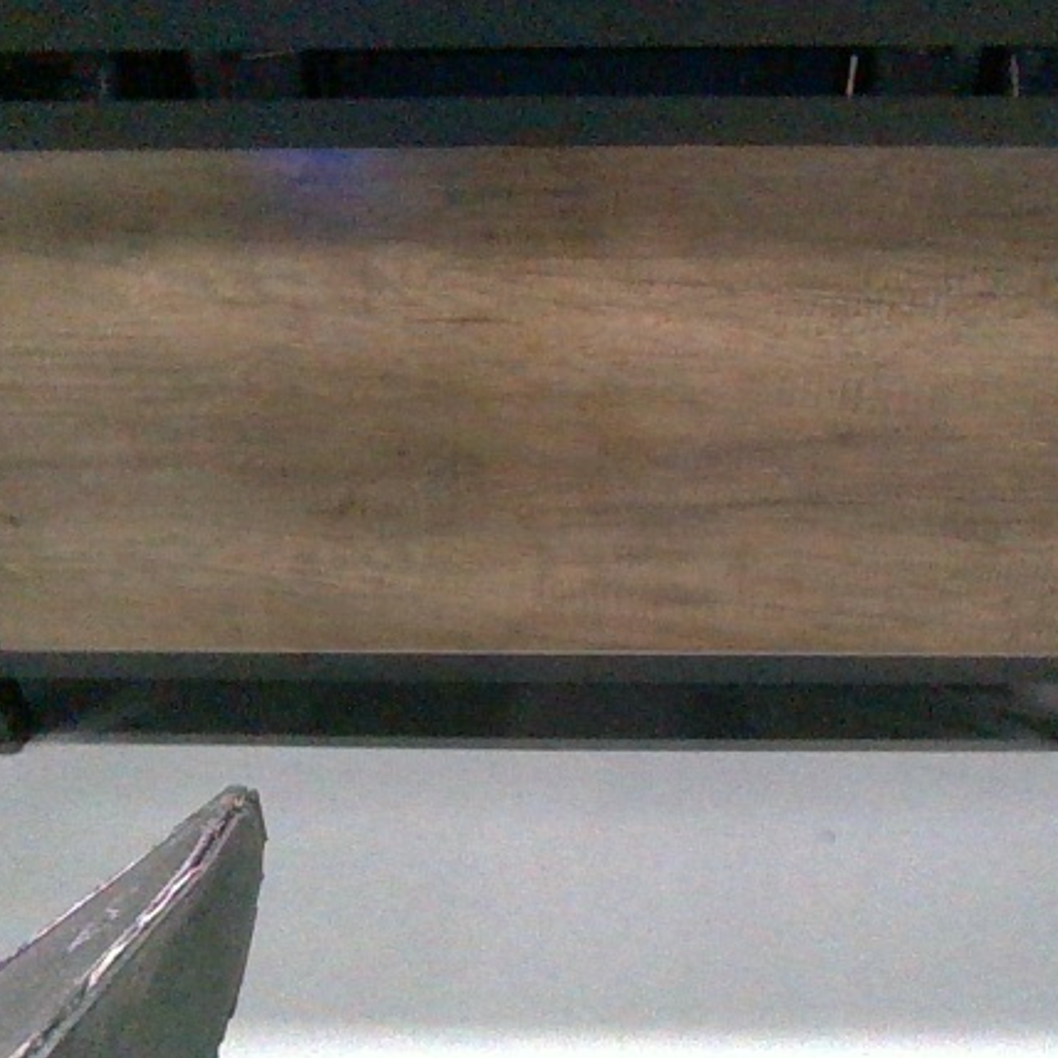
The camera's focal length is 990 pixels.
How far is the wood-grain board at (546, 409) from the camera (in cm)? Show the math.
Physical size ≈ 38.8 cm
Edge pixels: (546, 651), (548, 149)
Size in pixels = sqrt((548 - 546)^2 + (651 - 149)^2) = 502 px
Depth = focal length * physical size / size in pixels = 990 * 38.8 / 502 = 76.5 cm
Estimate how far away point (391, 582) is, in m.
0.81
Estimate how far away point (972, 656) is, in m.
0.83
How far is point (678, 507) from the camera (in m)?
0.76
